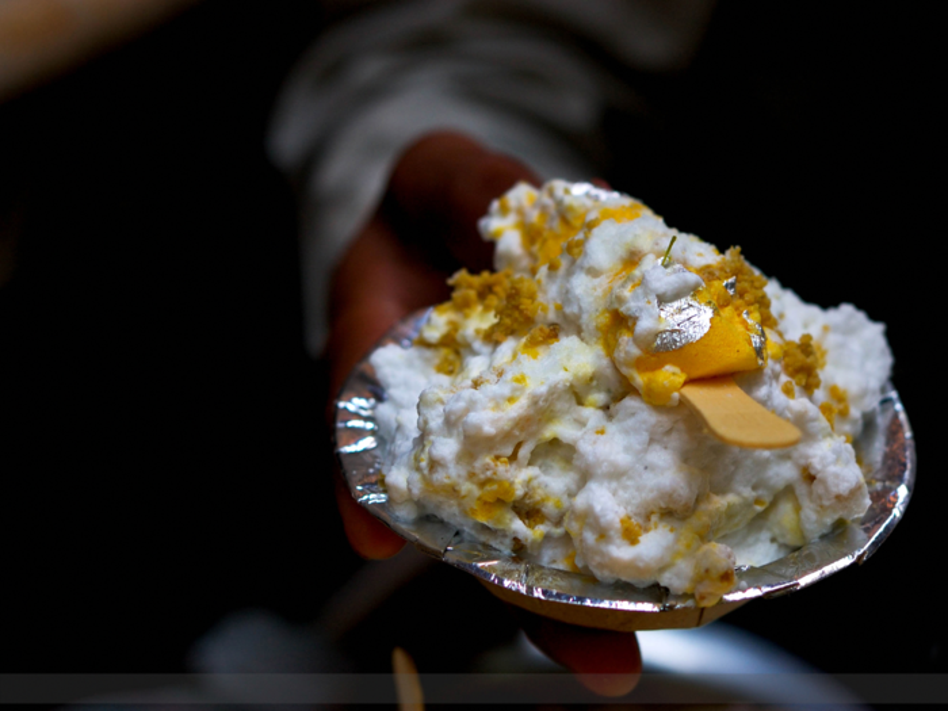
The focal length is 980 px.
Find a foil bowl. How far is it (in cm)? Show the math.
Pixel: (619, 595)
Endpoints: (355, 497), (875, 546)
Size in the image = sqrt((875 - 355)^2 + (546 - 497)^2) = 522 px
Real size: about 13.5 cm
Distance from the camera = focal length * real size / size in the image = 980 * 13.5 / 522 = 25.3 cm
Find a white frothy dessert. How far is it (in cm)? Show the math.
Pixel: (607, 408)
Endpoints: (371, 359), (855, 432)
Size in the image = sqrt((855 - 371)^2 + (432 - 359)^2) = 489 px
Real size: about 12.4 cm
Distance from the camera = focal length * real size / size in the image = 980 * 12.4 / 489 = 24.9 cm
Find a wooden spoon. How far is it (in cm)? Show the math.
Pixel: (737, 415)
Endpoints: (684, 386), (792, 444)
Size in the image = sqrt((792 - 684)^2 + (444 - 386)^2) = 123 px
Real size: about 2.8 cm
Distance from the camera = focal length * real size / size in the image = 980 * 2.8 / 123 = 22.3 cm
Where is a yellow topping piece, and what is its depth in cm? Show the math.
Pixel: (706, 352)
Endpoints: (641, 375), (749, 337)
Size in the image = sqrt((749 - 641)^2 + (375 - 337)^2) = 114 px
Real size: about 2.7 cm
Distance from the camera = focal length * real size / size in the image = 980 * 2.7 / 114 = 23.2 cm
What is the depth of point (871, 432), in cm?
29.5
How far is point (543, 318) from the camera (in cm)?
26.5
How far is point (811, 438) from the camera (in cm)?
25.1
